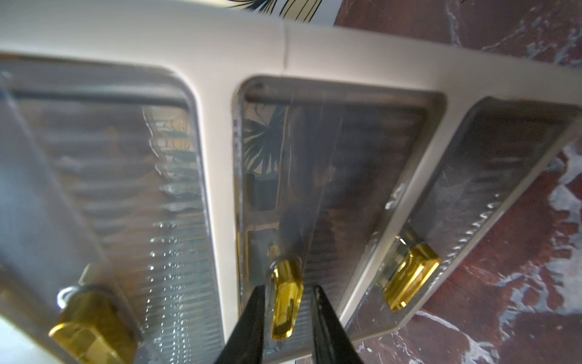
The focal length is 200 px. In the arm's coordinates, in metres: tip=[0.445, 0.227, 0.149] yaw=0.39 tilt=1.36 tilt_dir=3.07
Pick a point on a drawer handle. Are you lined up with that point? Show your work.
Drawer handle: pixel (284, 302)
Spot straight below the gripper: (286, 295)
Gap right in the image ≈ 0.007 m
Gap up in the image ≈ 0.001 m
Image right, in the arm's axes = (cos(yaw), sin(yaw)) = (cos(0.39), sin(0.39)) = (0.925, 0.380)
Image up, in the arm's axes = (-sin(yaw), cos(yaw)) = (-0.380, 0.925)
Move = gap right × image right + gap up × image up = 0.007 × (0.925, 0.380) + 0.001 × (-0.380, 0.925) = (0.006, 0.004) m
Target = tip + move = (0.445, 0.227) + (0.006, 0.004) = (0.451, 0.231) m
Length of the move = √(0.006² + 0.004²) = 0.007 m
Lined up (within 0.02 m)? 0.007 < 0.02, so yes
